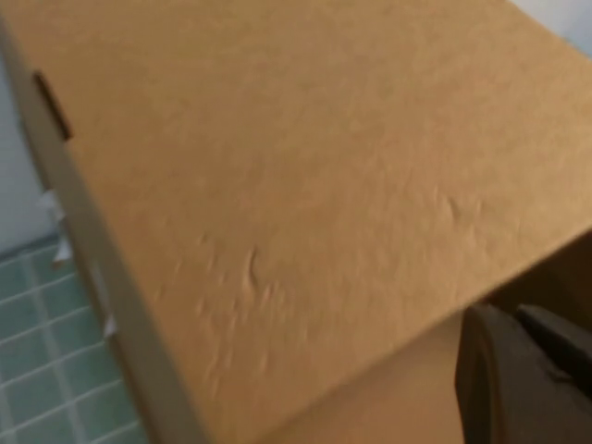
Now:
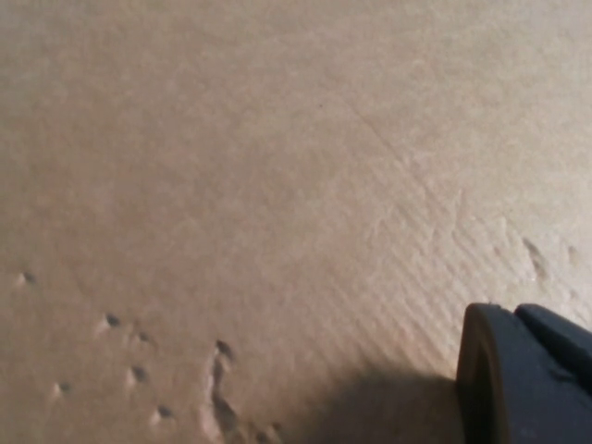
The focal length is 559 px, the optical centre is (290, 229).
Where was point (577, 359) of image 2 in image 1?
on the gripper
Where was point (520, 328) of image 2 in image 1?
on the gripper
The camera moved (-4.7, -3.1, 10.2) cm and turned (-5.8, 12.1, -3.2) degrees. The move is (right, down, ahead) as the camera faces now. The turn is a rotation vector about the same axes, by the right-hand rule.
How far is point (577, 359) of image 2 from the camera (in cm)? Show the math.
Match in image 1: it moves with the camera, so can't triangulate
Estimated depth ≈ 9.2 cm
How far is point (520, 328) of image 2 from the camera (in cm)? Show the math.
Match in image 1: it moves with the camera, so can't triangulate
Estimated depth ≈ 10.4 cm
